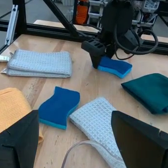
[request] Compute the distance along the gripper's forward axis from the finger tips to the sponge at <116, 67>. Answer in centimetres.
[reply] Around 35.8 cm
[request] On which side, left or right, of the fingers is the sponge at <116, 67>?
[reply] Right
